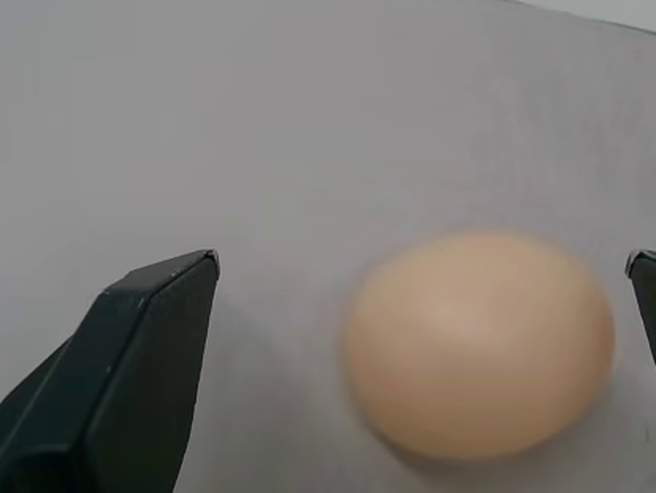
Query: Please report the distance between the lens and the spot at [642, 179]. Use cm.
Result: Approximately 15.5 cm.
Query: quick check: the spot at [634, 56] or the spot at [320, 481] closer to cam?
Result: The spot at [320, 481].
Query: I want to know how far the spot at [300, 454] is from the camera. Use cm.
Result: Approximately 10.9 cm.
Query: Which is the closer of the two, the spot at [102, 359] or the spot at [401, 433]?
Result: The spot at [102, 359].
Query: The spot at [401, 433] from the spot at [300, 454], distance? Use cm.
Result: Approximately 2.0 cm.
Query: How far away does the spot at [374, 431] sit from the point where this was shot? Use cm.
Result: Approximately 11.4 cm.
